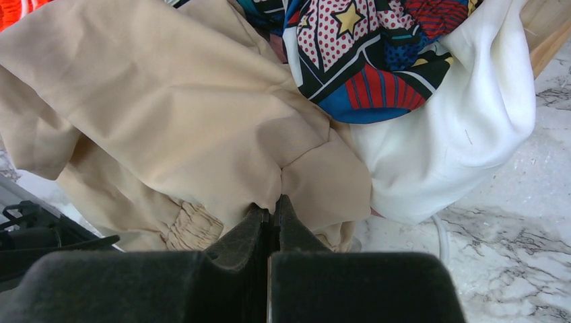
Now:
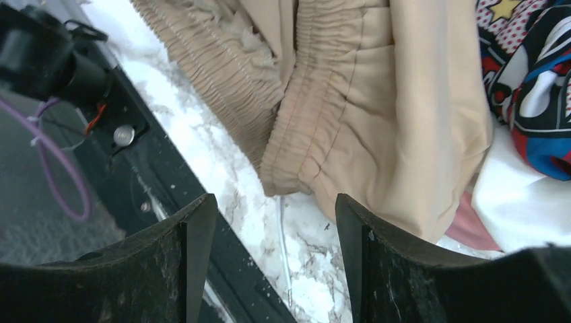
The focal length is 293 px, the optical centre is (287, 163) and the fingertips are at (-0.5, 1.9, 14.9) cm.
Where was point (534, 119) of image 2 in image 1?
[304, 88]
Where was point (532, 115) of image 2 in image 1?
[300, 85]
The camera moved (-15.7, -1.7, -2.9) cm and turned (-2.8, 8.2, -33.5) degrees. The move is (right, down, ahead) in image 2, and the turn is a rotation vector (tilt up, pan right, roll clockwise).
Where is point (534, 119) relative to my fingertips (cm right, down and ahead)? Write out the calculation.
Match in image 1: (304, 88)
Lens distortion: small
Without the rotation = (304, 88) rotated by (2.8, -8.2, 33.5) degrees = (307, 84)
Disparity in x = 307 - 534 = -227 px
Pixels from centre = 307 - 287 = 20 px
Depth = (focal length * move right - pixels from centre * move ahead) / disparity = (293 * (-15.7) - 20 * (-2.9)) / (-227) = (-4600.1 - (-58)) / (-227) = -4542.1 / (-227) = 20.0 cm
Right of the camera: about 17.1 cm
Down from the camera: about -3.0 cm
Offset = (right, down, depth) - fingertips = (17.1, -3.0, 20.0) - (-0.5, 1.9, 14.9) = (17.6, -4.9, 5.1) cm
If I closed now, would that point be between the fingertips? no
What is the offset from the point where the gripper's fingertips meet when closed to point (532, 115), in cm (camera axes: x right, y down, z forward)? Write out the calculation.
Match in image 1: (300, 85)
Lens distortion: small
Without the rotation = (300, 85) rotated by (2.8, -8.2, 33.5) degrees = (306, 79)
Disparity in x = 306 - 532 = -226 px
Pixels from centre = 306 - 287 = 19 px
Depth = (focal length * move right - pixels from centre * move ahead) / disparity = (293 * (-15.7) - 19 * (-2.9)) / (-226) = (-4600.1 - (-55.1)) / (-226) = -4545 / (-226) = 20.1 cm
Right of the camera: about 17.1 cm
Down from the camera: about -3.3 cm
Offset = (right, down, depth) - fingertips = (17.1, -3.3, 20.1) - (-0.5, 1.9, 14.9) = (17.6, -5.2, 5.2) cm
If I closed now, would that point be between the fingertips? no
